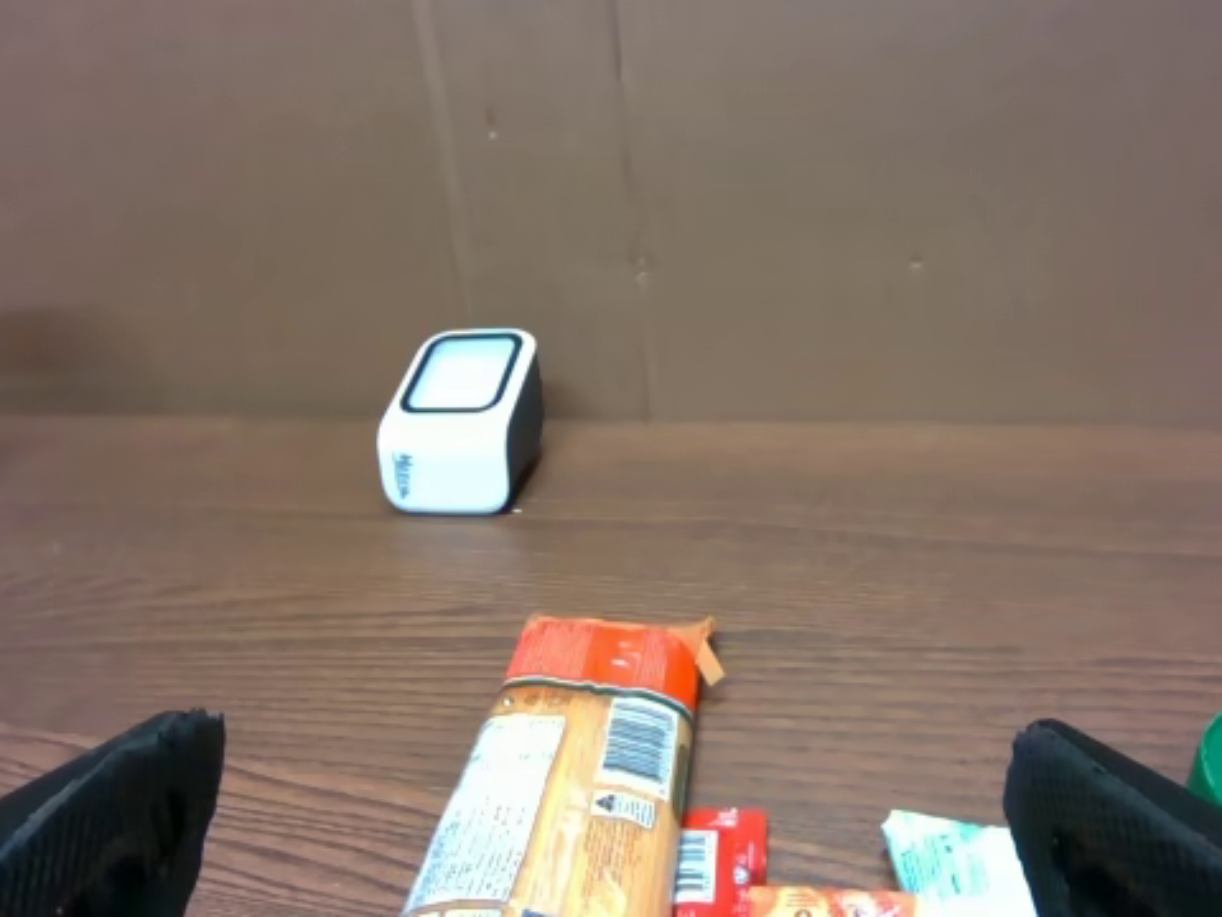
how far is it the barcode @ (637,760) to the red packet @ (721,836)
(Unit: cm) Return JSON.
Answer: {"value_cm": 3.9}
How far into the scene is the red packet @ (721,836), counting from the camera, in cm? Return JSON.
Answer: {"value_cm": 29.2}
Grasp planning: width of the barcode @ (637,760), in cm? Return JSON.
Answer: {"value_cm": 2.5}
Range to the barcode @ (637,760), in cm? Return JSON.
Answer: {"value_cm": 30.0}
